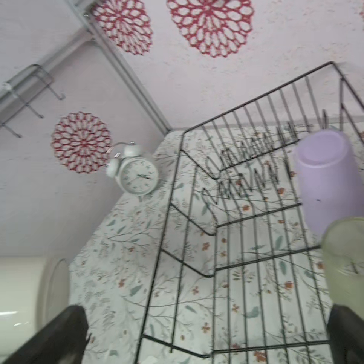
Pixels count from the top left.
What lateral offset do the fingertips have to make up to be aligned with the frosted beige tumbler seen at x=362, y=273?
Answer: 5.1 inches to the right
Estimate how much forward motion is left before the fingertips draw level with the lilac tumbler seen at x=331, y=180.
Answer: 7.5 inches
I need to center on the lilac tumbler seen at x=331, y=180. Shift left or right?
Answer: right
